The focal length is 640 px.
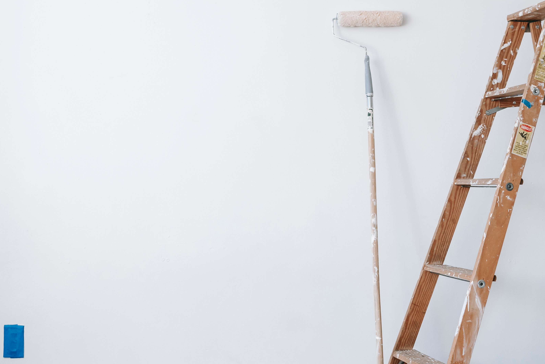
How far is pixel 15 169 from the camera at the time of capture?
8.01 feet

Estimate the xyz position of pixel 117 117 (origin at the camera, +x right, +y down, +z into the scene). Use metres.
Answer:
(-0.58, -0.24, 2.44)

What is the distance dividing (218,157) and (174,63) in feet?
1.26

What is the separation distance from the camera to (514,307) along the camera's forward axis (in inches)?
95.2

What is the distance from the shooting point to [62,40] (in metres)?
2.46

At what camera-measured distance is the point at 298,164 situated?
7.98 ft

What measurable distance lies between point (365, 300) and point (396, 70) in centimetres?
87

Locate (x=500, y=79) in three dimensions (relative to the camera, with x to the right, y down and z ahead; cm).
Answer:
(78, -34, 220)

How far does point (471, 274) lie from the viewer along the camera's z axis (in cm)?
183

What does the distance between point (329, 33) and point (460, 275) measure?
1047 mm

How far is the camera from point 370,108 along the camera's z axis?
2211 millimetres

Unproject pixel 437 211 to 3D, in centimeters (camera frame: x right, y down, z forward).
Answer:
(62, 11, 242)

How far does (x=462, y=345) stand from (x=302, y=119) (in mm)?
1043

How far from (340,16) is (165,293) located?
1.21m

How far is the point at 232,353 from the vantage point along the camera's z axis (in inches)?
95.0

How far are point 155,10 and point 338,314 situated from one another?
1.33m

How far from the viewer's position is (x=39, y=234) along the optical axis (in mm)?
2434

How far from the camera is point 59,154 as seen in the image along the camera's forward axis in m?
2.44
